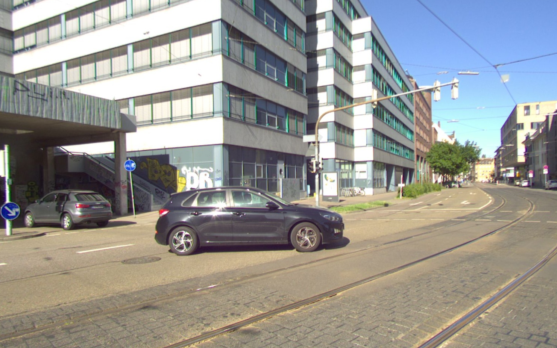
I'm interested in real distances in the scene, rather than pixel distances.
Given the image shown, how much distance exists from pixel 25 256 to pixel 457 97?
56.1 ft

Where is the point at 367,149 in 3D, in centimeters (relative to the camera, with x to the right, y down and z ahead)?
(1065, -284, 4512)

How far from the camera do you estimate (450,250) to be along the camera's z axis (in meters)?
8.01

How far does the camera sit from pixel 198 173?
23.9m

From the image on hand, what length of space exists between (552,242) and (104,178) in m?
24.5

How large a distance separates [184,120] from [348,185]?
82.1 ft

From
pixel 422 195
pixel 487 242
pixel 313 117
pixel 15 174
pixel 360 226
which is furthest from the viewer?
pixel 422 195

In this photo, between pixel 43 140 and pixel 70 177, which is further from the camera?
pixel 70 177

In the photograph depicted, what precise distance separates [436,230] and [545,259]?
454 cm

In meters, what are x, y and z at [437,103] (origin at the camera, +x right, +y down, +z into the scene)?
(7.22, -3.13, 17.32)

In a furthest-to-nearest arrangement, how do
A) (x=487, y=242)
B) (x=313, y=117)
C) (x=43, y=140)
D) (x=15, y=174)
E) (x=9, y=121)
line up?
(x=313, y=117) → (x=15, y=174) → (x=43, y=140) → (x=9, y=121) → (x=487, y=242)

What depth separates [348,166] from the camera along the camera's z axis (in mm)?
44407

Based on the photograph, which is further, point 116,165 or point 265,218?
point 116,165

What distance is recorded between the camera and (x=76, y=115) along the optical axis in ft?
57.9

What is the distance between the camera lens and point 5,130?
61.2ft

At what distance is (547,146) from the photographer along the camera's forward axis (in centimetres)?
7419

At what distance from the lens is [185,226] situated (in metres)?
7.88

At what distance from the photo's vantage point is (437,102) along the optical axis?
57.0 ft

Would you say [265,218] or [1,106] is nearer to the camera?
[265,218]

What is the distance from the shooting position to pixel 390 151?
181 ft

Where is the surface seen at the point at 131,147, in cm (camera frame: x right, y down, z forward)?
(-1050, -184, 2652)

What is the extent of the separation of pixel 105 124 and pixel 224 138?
270 inches

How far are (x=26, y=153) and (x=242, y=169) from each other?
15.6 metres
